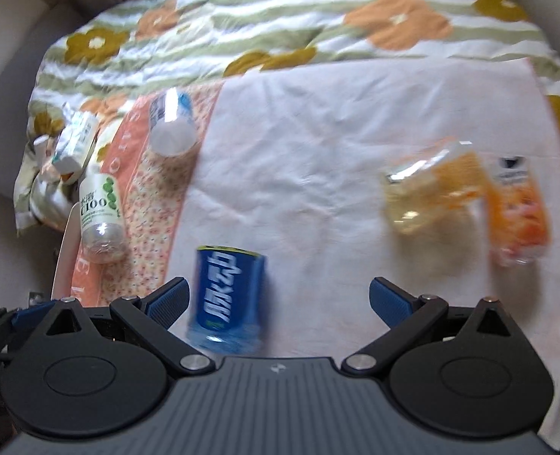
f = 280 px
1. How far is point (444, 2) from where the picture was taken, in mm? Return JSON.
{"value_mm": 502}
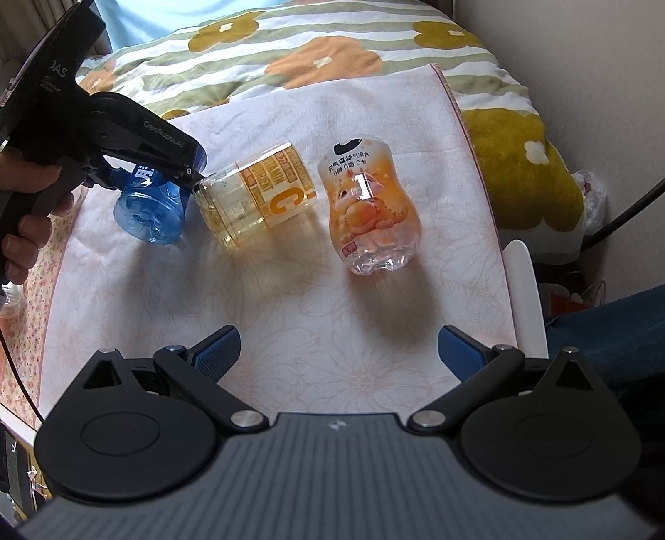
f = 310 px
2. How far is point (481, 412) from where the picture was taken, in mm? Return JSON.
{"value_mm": 55}
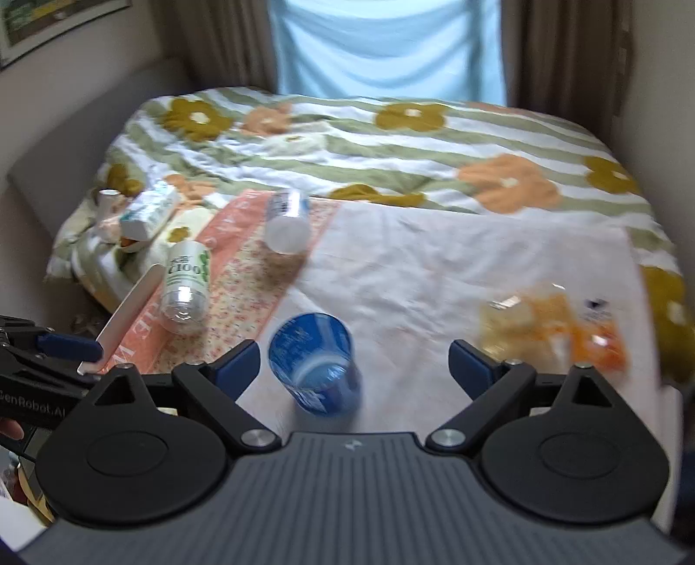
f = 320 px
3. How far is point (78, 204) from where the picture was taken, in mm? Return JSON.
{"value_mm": 930}
